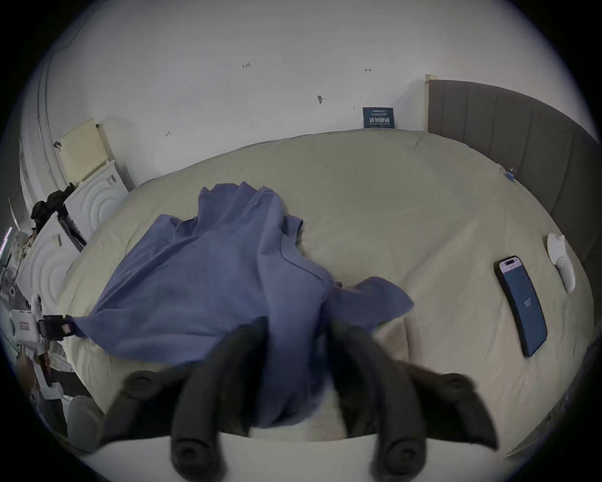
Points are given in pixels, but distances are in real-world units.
Query: How far is pixel (x=221, y=271) located from pixel (x=404, y=303)? Reply in plain English.
Result: The actual distance between pixel (x=221, y=271) and pixel (x=404, y=303) is close to 21.1 cm.
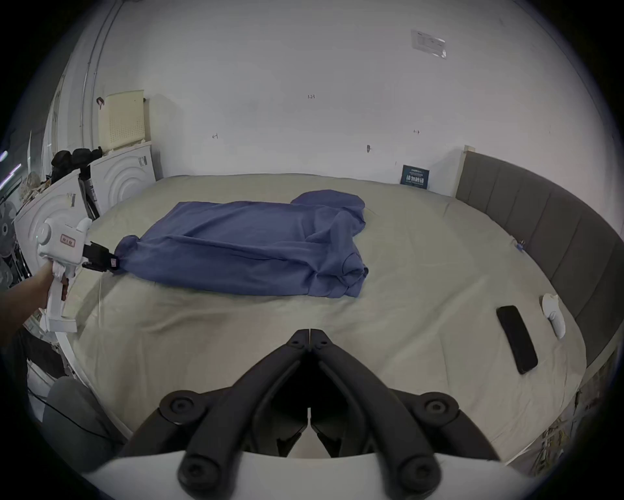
Query: How far is pixel (x=203, y=245) located from pixel (x=264, y=342)? Reply in plain English.
Result: The actual distance between pixel (x=203, y=245) and pixel (x=264, y=342) is close to 24.3 cm.
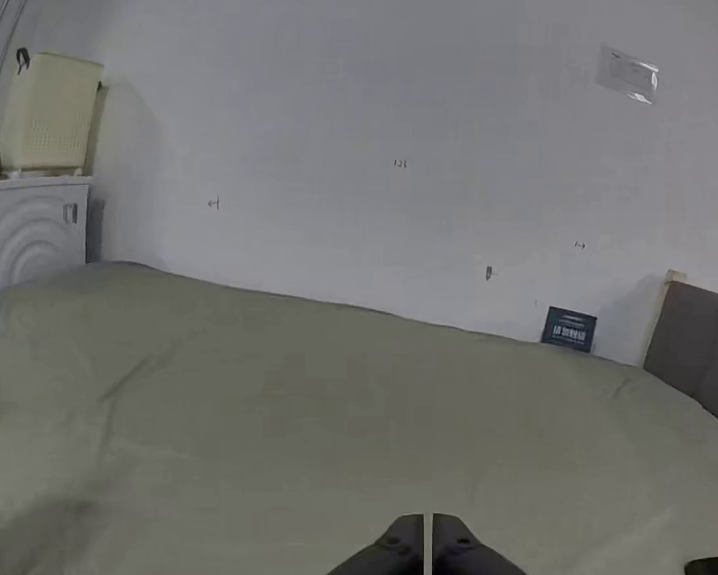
Query: How far is pixel (x=325, y=301) located from pixel (x=479, y=226)? Reply in plain English.
Result: The actual distance between pixel (x=325, y=301) and pixel (x=479, y=226) is close to 55.3 cm.
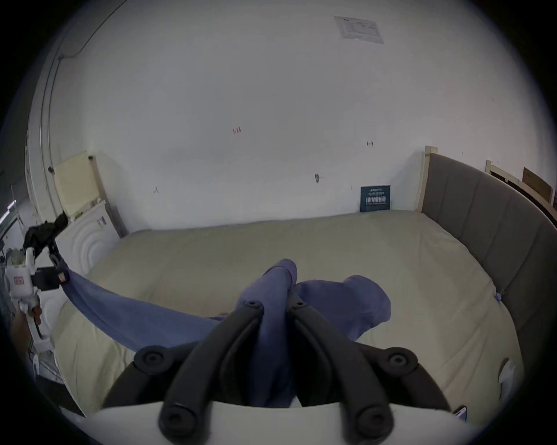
Query: How far is pixel (x=207, y=116) located from pixel (x=313, y=81)? Reply in plain English.
Result: The actual distance between pixel (x=207, y=116) and pixel (x=313, y=81) is close to 51.4 cm.
